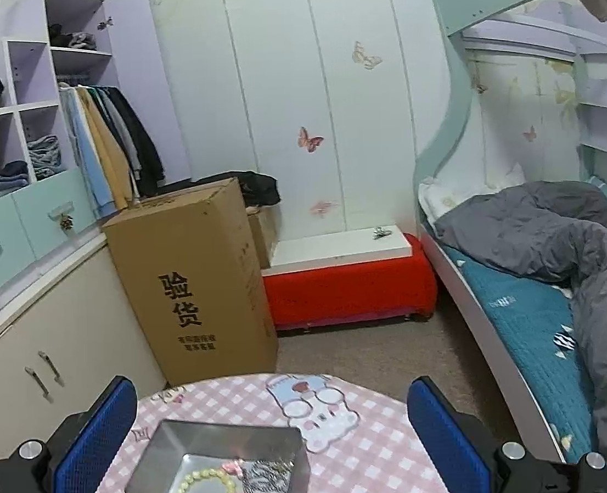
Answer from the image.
measured depth of point (x=523, y=214): 1.18 m
point (x=523, y=214) / point (x=384, y=152) distance: 0.73 m
which farther point (x=106, y=286) or point (x=365, y=330): point (x=365, y=330)
Distance (point (x=365, y=330), point (x=131, y=50)): 1.82 m
depth of point (x=286, y=145): 1.61 m
distance from camera to point (x=131, y=50): 1.33 m
measured depth of point (x=384, y=152): 1.60 m
